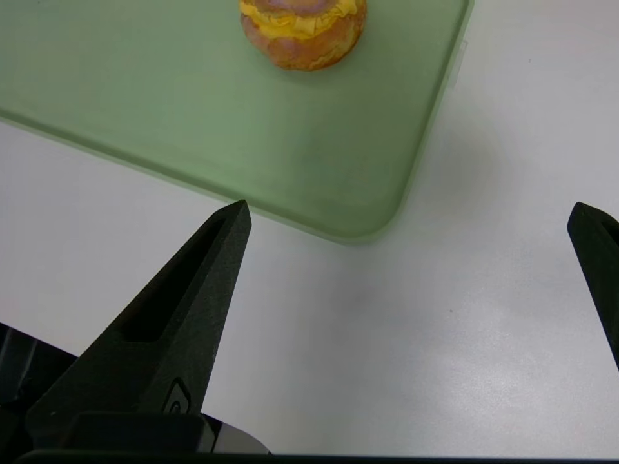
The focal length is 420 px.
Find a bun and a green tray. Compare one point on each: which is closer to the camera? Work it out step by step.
Bun: at (304, 31), depth ≈ 22.7 cm
Green tray: at (137, 78), depth ≈ 28.4 cm
Comparison: 22.7 < 28.4
Closer to the camera: bun
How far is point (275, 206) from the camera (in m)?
0.272
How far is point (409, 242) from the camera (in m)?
0.261
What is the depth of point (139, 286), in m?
0.288
